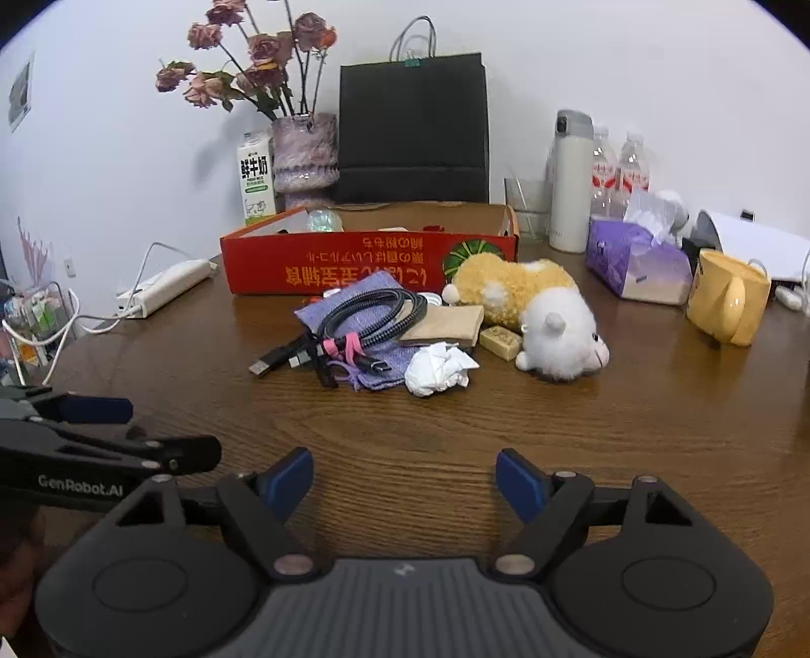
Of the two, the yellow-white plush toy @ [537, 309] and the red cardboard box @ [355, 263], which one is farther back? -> The red cardboard box.
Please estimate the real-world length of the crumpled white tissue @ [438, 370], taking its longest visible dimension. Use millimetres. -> Roughly 44 millimetres at its longest.
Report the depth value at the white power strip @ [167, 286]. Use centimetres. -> Somewhere near 40.7 centimetres.
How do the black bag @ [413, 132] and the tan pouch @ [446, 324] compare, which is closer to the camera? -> It looks like the tan pouch is nearer.
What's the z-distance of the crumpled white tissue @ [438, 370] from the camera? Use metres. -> 0.227 metres or so.
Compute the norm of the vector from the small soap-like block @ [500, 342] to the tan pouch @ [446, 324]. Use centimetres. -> About 4.4 centimetres apart.
